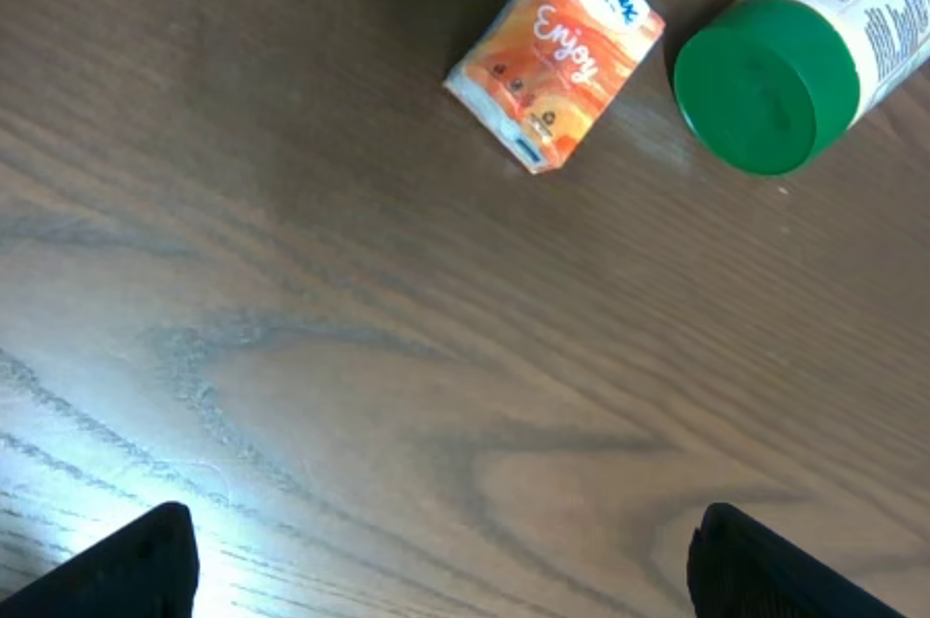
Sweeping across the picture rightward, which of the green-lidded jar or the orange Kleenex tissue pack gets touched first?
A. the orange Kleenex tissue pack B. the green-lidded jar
A
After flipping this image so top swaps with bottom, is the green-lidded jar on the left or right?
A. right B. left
A
